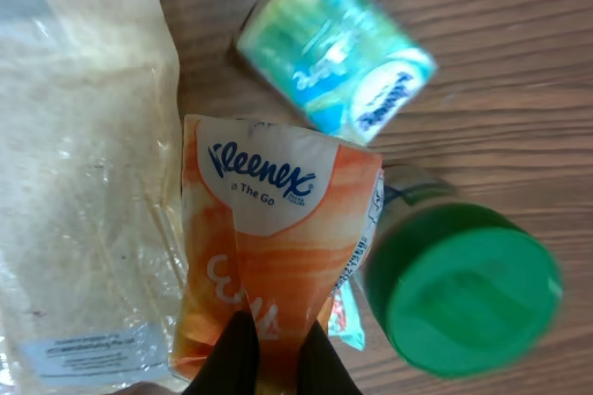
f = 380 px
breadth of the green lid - 0.062 m
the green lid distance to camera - 0.132 m
